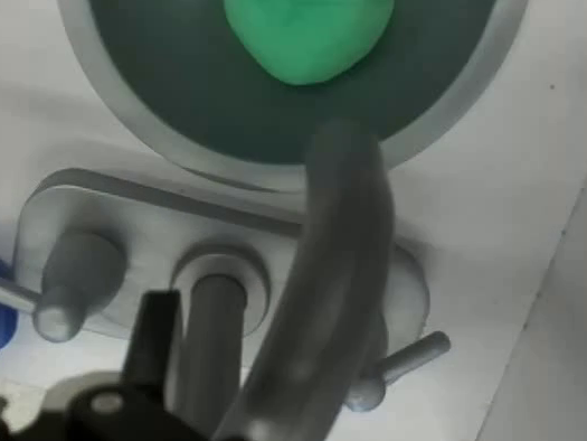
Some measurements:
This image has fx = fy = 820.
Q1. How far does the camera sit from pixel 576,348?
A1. 29.1 centimetres.

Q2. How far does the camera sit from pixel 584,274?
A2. 29.9 centimetres.

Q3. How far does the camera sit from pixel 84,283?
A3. 27.4 centimetres.

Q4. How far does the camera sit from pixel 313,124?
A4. 30.6 centimetres.

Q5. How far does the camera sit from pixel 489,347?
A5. 33.8 centimetres.

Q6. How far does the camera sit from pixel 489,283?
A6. 32.8 centimetres.

